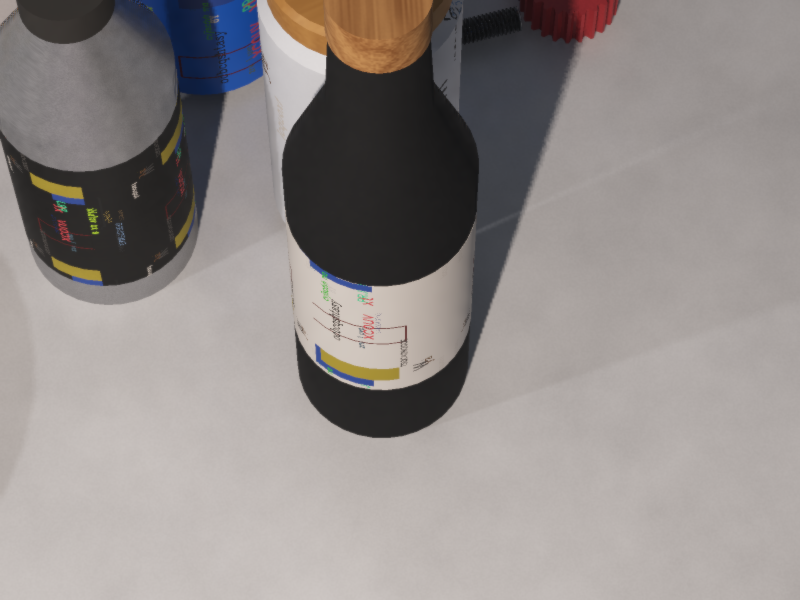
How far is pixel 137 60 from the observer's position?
810 millimetres

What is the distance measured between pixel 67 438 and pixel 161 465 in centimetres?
3.4

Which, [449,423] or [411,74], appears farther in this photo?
[449,423]

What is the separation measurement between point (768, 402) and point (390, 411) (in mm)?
134

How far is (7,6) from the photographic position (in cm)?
97.0

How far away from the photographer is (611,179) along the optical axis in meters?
0.936

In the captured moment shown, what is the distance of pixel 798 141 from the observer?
943 mm

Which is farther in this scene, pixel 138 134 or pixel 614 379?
pixel 614 379

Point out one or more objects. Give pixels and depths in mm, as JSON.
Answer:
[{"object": "bottle", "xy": [381, 226], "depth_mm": 759}]

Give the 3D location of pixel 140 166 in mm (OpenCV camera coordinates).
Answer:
(-85, -43, 837)

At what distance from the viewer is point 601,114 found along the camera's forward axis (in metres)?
0.948

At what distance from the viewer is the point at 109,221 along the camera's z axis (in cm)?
85.9

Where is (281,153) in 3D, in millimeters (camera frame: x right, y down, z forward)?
(-40, -50, 874)

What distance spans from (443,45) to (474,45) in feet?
0.501

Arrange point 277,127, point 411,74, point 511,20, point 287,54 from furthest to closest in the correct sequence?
point 511,20 → point 277,127 → point 287,54 → point 411,74

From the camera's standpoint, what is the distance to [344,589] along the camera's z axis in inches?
34.02

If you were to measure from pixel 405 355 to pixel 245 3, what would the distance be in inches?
5.94

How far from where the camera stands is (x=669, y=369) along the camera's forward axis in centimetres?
90.1
